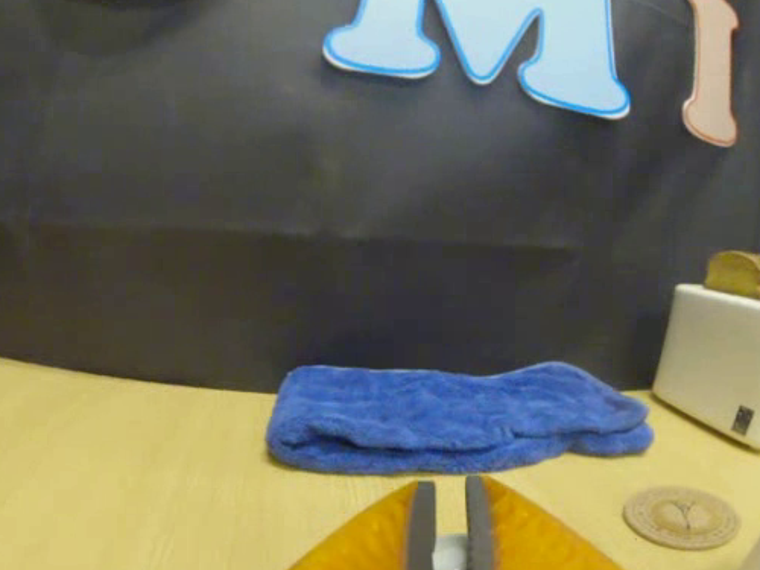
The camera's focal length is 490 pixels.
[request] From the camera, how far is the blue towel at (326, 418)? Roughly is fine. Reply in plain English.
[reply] 0.36 m.
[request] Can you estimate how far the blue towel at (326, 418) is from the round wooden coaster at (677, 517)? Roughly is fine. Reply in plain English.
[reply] The distance is about 0.29 m.
